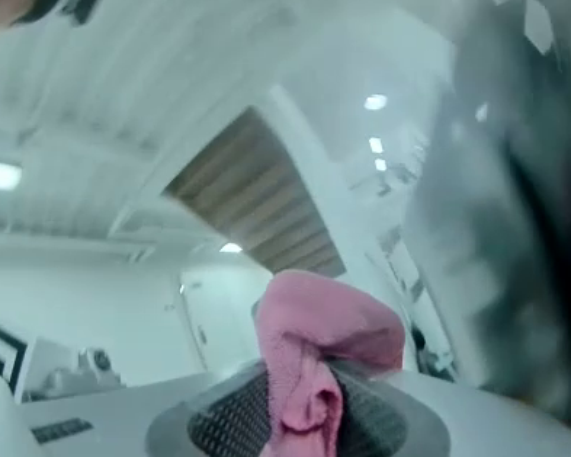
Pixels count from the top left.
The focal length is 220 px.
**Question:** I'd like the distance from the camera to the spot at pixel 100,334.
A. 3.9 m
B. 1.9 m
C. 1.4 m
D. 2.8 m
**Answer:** B

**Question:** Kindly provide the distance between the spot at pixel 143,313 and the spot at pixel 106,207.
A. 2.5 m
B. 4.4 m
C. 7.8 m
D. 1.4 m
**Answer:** D

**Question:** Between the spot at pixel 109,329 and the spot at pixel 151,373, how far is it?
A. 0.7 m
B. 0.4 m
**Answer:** A

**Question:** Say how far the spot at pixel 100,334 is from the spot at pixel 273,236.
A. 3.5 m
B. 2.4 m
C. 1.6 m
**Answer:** B

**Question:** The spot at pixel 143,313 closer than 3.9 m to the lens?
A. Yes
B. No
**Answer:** A

